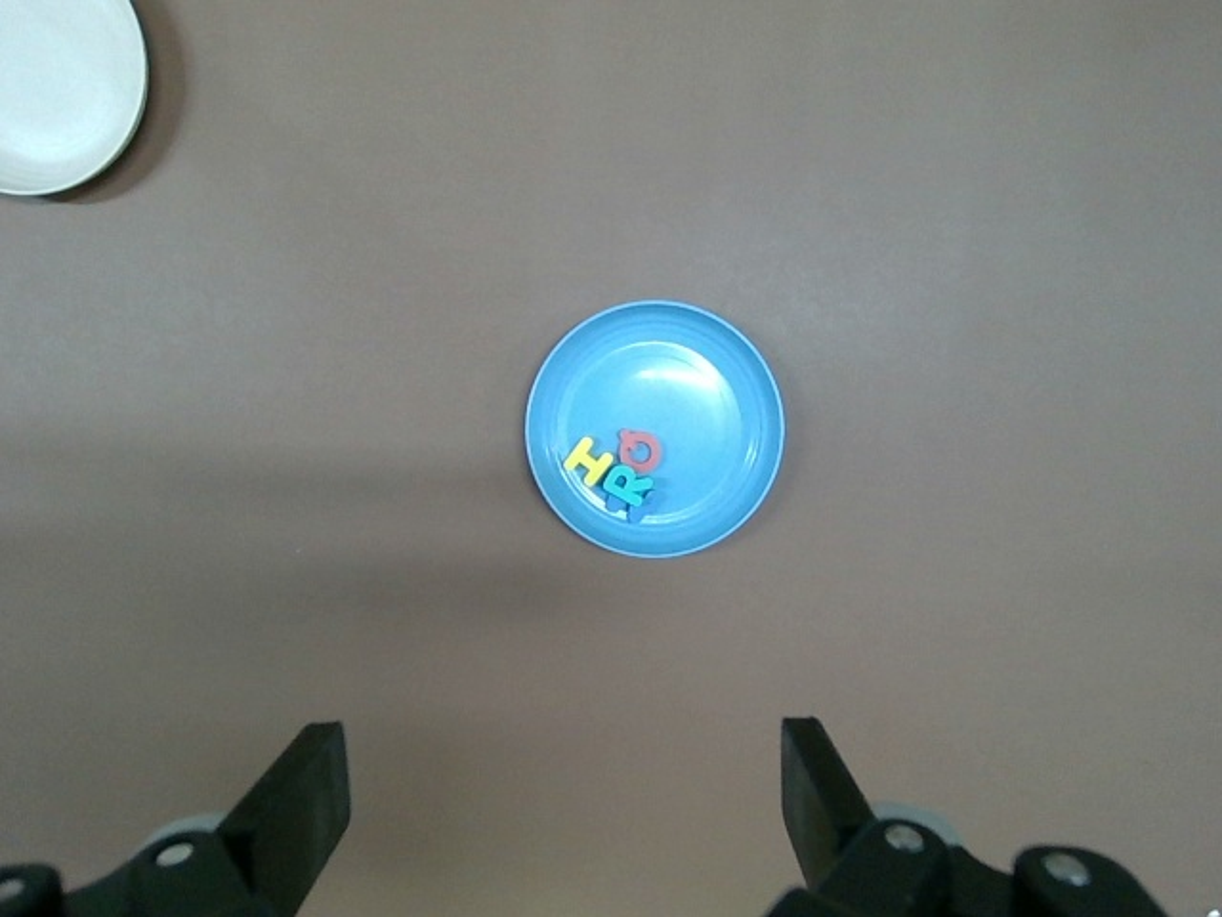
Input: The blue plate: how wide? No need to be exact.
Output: 20 cm.
